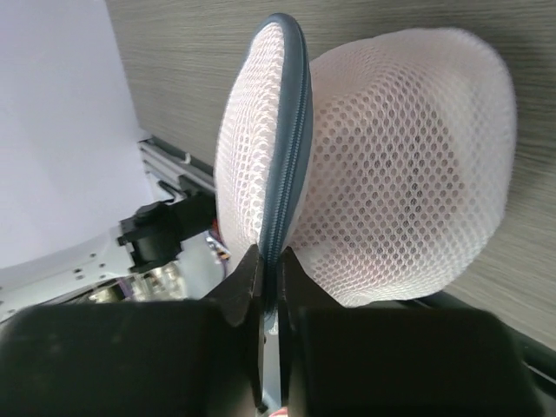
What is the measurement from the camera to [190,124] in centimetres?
52.4

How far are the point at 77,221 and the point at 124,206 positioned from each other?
0.101 metres

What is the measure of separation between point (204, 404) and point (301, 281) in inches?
2.47

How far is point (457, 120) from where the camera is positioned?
13.9 cm

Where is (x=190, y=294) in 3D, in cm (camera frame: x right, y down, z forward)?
(-24.3, 23.8, 93.1)

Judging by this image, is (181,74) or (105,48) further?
(105,48)

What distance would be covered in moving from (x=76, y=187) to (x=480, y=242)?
29.79 inches

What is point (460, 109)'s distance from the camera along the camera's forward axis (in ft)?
0.457

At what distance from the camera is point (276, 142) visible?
0.400ft

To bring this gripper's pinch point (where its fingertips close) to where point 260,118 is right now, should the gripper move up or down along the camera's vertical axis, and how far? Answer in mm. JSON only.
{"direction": "up", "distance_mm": 53}

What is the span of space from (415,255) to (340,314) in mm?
132

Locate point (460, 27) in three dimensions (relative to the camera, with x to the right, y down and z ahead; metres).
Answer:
(0.104, -0.104, 0.193)

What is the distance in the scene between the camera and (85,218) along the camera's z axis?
29.19 inches

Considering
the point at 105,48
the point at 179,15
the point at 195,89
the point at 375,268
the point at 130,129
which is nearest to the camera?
the point at 375,268

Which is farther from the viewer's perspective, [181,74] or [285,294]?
[181,74]

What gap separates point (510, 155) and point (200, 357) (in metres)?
0.166

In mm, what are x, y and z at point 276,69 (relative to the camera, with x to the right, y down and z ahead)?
(-1, -53, 130)

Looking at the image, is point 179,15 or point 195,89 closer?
point 179,15

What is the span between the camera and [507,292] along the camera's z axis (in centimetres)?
23.1

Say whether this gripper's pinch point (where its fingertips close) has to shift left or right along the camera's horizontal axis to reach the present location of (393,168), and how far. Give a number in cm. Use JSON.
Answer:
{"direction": "right", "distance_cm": 5.1}

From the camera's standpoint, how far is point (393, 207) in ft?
0.476

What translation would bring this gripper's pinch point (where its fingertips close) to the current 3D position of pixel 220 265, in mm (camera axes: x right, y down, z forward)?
(-110, 91, 500)

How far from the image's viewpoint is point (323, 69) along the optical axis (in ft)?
0.510

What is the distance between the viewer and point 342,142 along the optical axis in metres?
0.134

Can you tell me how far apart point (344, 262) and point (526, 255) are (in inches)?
5.62

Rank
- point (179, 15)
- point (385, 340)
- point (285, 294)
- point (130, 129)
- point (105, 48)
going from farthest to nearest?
point (130, 129) → point (105, 48) → point (179, 15) → point (285, 294) → point (385, 340)

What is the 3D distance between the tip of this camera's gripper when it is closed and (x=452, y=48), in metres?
0.123
